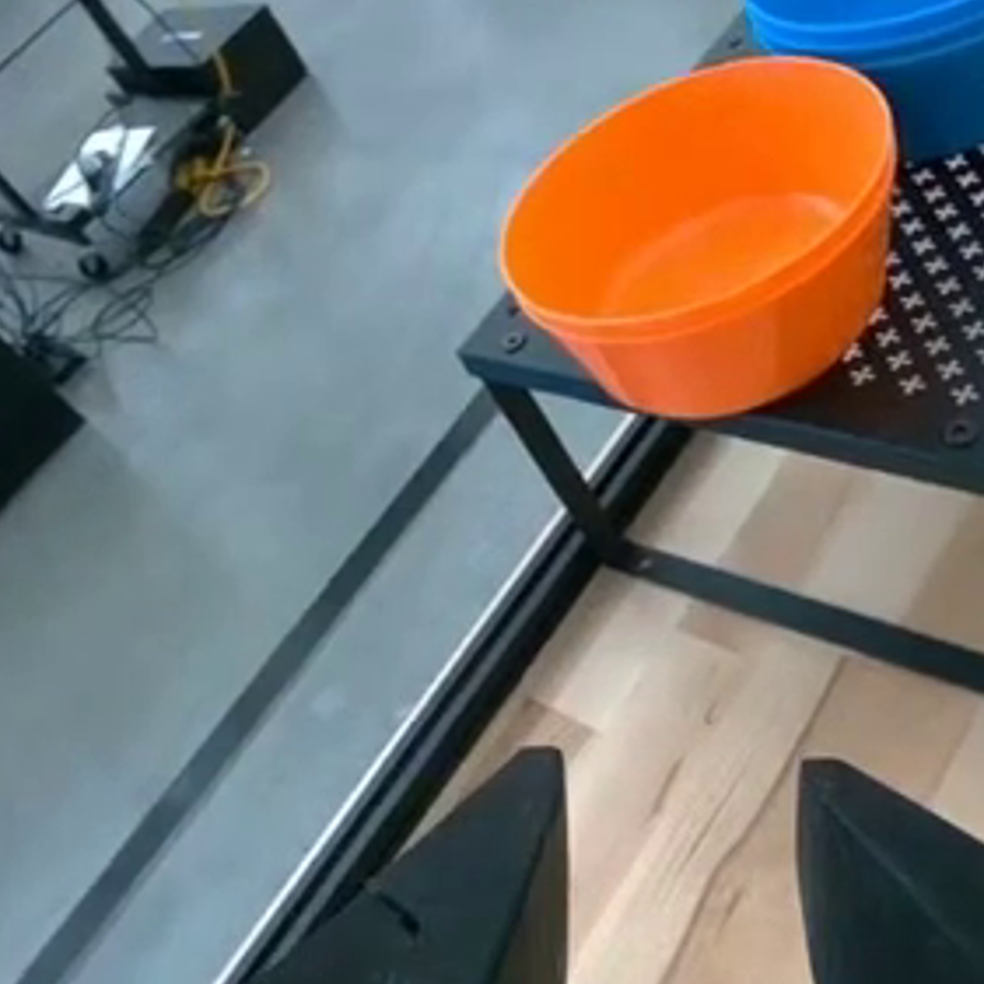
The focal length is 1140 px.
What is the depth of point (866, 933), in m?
0.09
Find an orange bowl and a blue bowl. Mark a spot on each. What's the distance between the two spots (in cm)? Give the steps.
Orange bowl: at (698, 222), depth: about 38.1 cm
Blue bowl: at (971, 85), depth: about 34.3 cm
Difference across the image: about 8.5 cm
Depth difference = 38.1 - 34.3 = 3.8 cm
Total distance = sqrt(difference across the image^2 + depth difference^2) = sqrt(8.5^2 + 3.8^2) = 9.3 cm
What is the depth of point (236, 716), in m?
1.80
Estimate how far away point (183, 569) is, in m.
2.08
